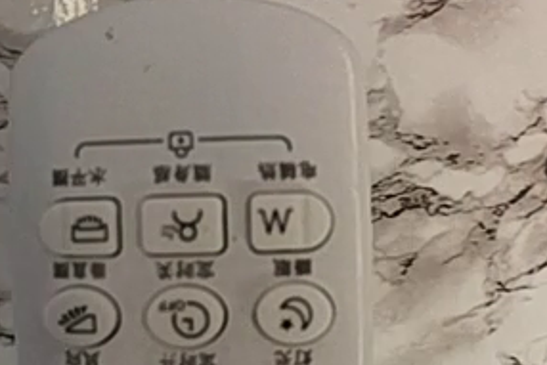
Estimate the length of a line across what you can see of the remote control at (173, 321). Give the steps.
True size: about 4.5 cm
Endpoints: (16, 324), (368, 319)
Size in the image = sqrt((368 - 16)^2 + (324 - 319)^2) = 352 px
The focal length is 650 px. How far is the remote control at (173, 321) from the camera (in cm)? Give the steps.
Depth = focal length * true size / size in the image = 650 * 4.5 / 352 = 8.3 cm
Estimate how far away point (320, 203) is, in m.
0.077
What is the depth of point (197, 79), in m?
0.078
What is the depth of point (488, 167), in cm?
19.5
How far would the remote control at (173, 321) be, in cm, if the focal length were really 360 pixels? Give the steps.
Depth = focal length * true size / size in the image = 360 * 4.5 / 352 = 4.6 cm
